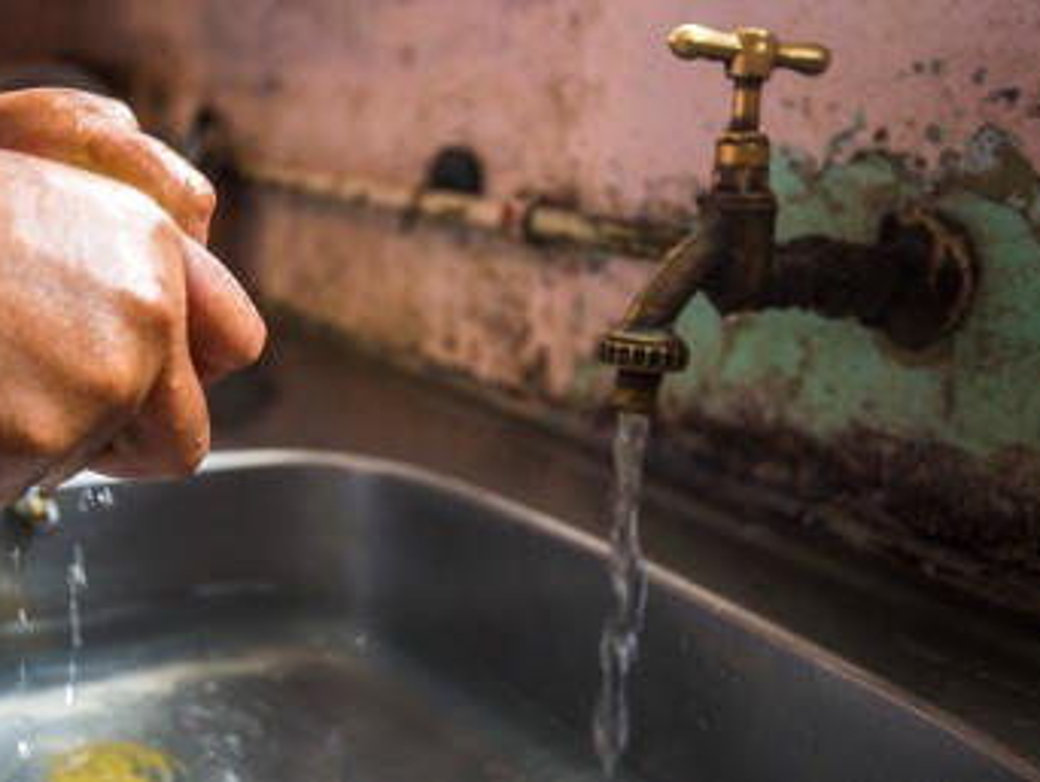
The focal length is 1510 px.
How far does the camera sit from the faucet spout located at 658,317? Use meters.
0.493 m
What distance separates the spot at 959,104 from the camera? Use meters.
0.521 m
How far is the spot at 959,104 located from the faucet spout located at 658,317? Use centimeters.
13.5 cm
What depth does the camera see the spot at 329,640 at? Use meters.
0.664 m
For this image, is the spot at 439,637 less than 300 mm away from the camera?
No
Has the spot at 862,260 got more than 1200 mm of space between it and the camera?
No
